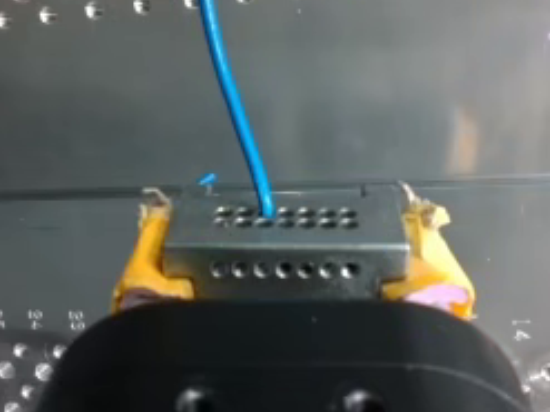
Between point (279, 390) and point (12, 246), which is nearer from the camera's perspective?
point (279, 390)

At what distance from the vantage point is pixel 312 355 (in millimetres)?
81

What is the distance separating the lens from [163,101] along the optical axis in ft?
0.829

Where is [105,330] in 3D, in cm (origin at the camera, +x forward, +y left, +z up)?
(8.6, 2.2, -1.6)

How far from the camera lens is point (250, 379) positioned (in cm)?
7.7

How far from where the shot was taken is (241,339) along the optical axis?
0.083 metres

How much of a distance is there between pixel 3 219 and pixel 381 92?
0.168m

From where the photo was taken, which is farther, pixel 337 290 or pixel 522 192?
pixel 522 192

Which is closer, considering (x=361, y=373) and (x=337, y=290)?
(x=361, y=373)

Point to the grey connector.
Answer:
(283, 243)

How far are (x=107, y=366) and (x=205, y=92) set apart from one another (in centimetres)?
17.8

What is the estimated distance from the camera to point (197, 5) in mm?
243

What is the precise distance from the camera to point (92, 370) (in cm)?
8.0

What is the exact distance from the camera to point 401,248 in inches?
4.52

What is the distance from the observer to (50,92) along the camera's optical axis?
0.265 metres

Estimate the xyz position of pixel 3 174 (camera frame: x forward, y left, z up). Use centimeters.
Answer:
(28.0, 11.3, 1.3)

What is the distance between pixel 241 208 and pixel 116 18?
152 millimetres

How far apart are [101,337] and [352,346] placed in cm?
3.2
